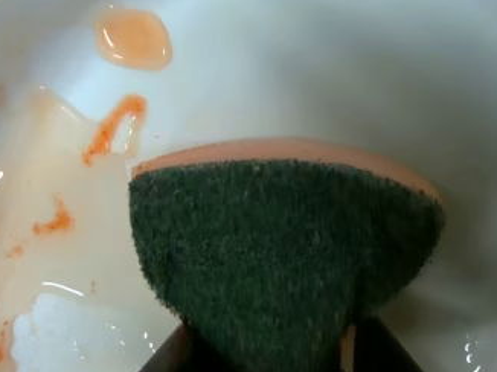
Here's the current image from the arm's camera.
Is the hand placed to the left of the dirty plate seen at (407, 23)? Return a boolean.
true
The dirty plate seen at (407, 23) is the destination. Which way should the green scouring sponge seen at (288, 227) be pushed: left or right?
right
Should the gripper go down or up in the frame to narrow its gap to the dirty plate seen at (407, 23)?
up
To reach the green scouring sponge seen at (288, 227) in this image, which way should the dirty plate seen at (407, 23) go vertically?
down
